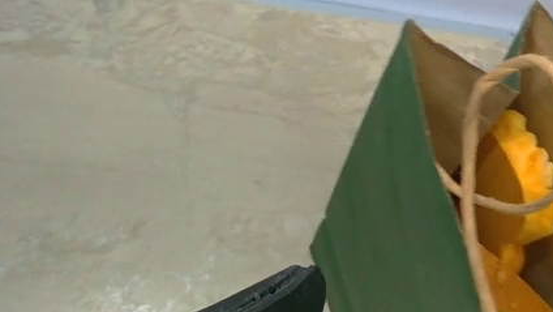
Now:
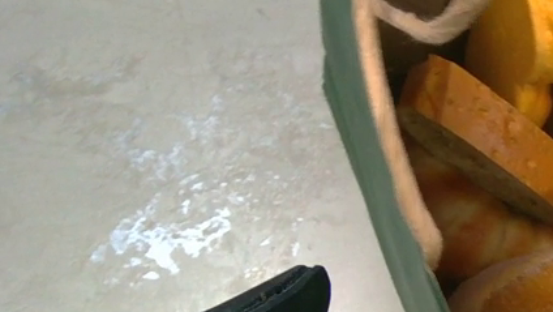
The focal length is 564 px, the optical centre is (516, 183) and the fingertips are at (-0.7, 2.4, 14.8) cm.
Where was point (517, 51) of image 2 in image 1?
[508, 218]
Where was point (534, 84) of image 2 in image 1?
[515, 243]
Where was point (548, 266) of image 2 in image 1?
out of view
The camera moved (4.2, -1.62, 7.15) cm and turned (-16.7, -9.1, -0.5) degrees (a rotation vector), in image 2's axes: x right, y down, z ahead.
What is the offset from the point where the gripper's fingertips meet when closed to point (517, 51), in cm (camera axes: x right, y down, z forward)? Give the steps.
Match in image 1: (508, 218)
Lens distortion: small
Corrected for the turn = (508, 218) rotated by (16.7, 9.1, 0.5) degrees = (600, 51)
Disparity in x = 600 - 517 = 83 px
Pixels from centre = 600 - 516 = 84 px
Depth = (focal length * move right - pixels from centre * move ahead) / disparity = (564 * 4.2 - 84 * 7.15) / 83 = (2368.8 - 600.6) / 83 = 1768.2 / 83 = 21.3 cm
Right of the camera = (x - centre x) * depth / focal length = (517 - 516) * 21.3 / 564 = 0.0 cm
Down from the camera = (y - centre y) * depth / focal length = (51 - 183) * 21.3 / 564 = -5.0 cm
Offset = (right, down, depth) - fingertips = (0.0, -5.0, 21.3) - (-0.7, 2.4, 14.8) = (0.7, -7.4, 6.5) cm
Between the fingers? no
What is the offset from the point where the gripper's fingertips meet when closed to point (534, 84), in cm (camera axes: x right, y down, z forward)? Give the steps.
Match in image 1: (515, 243)
Lens distortion: small
Corrected for the turn = (515, 243) rotated by (16.7, 9.1, 0.5) degrees = (607, 77)
Disparity in x = 607 - 534 = 73 px
Pixels from centre = 607 - 516 = 91 px
Depth = (focal length * move right - pixels from centre * move ahead) / disparity = (564 * 4.2 - 91 * 7.15) / 73 = (2368.8 - 650.65) / 73 = 1718.15 / 73 = 23.5 cm
Right of the camera = (x - centre x) * depth / focal length = (534 - 516) * 23.5 / 564 = 0.8 cm
Down from the camera = (y - centre y) * depth / focal length = (84 - 183) * 23.5 / 564 = -4.1 cm
Offset = (right, down, depth) - fingertips = (0.8, -4.1, 23.5) - (-0.7, 2.4, 14.8) = (1.5, -6.5, 8.7) cm
Between the fingers? no
